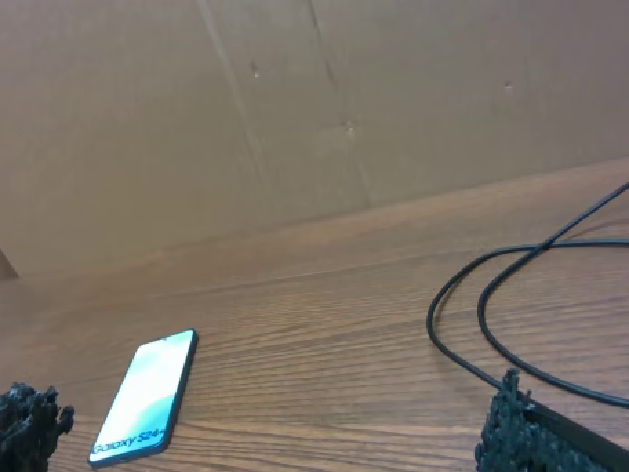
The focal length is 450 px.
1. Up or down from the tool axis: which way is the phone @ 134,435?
Down.
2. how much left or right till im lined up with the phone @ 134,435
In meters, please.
0.121 m left.
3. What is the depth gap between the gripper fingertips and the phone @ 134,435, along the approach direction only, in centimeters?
20.9 cm.
